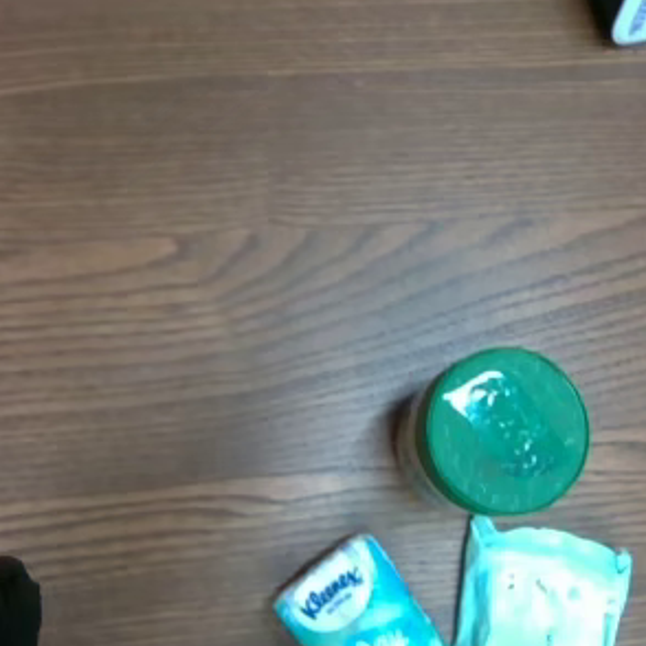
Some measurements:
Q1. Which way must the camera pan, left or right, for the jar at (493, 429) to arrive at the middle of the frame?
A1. Right

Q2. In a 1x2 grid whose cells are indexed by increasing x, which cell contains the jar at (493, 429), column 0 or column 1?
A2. Column 1

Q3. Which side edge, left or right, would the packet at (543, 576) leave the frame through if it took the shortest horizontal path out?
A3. Right

